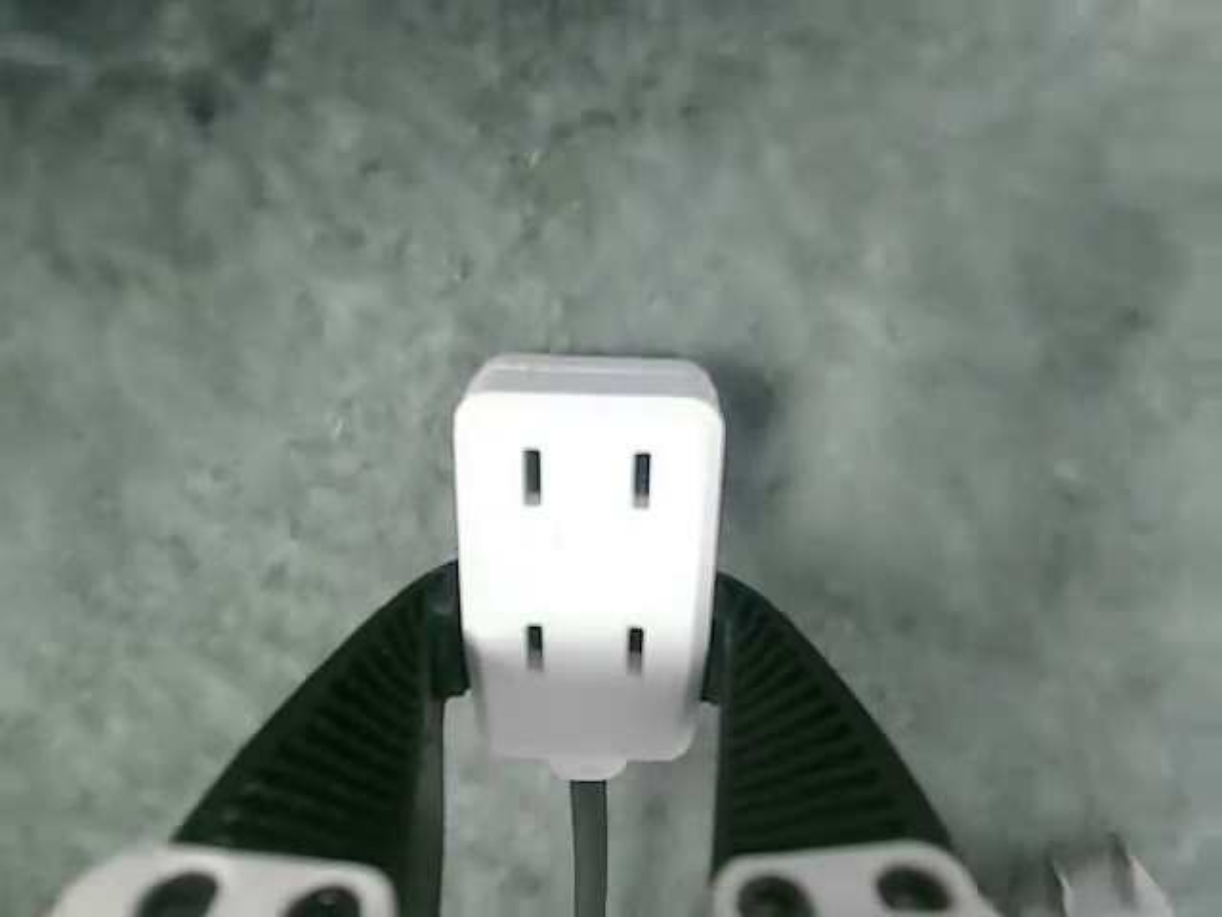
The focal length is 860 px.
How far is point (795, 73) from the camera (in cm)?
11.0
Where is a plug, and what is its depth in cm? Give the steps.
Location: (587, 457)
Endpoints: (459, 568), (715, 568)
Apparent size = 715 - 459 = 256 px
Physical size ~ 3.2 cm
Distance = focal length * physical size / apparent size = 860 * 3.2 / 256 = 10.8 cm
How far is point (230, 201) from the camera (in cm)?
11.3
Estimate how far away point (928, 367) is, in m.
0.124
